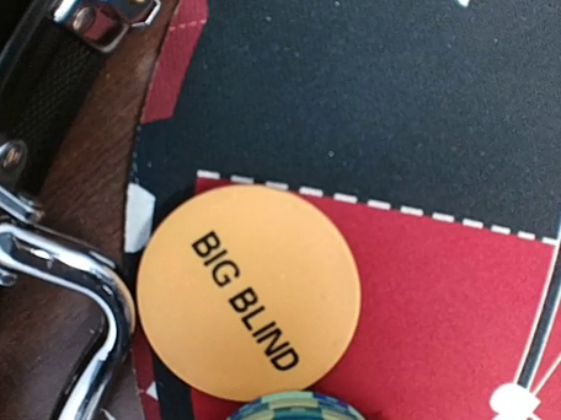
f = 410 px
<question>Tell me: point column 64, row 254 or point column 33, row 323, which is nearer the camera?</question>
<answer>point column 64, row 254</answer>
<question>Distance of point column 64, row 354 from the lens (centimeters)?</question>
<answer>roughly 9.5 centimetres</answer>
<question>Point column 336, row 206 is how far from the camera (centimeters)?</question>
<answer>roughly 8.9 centimetres</answer>
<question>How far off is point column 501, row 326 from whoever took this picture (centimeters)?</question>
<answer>roughly 8.8 centimetres</answer>
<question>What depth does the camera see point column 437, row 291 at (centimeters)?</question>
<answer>roughly 8.8 centimetres</answer>
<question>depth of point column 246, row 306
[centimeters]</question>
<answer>roughly 8.6 centimetres</answer>
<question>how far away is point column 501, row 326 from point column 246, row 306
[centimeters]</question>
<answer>roughly 6.1 centimetres</answer>
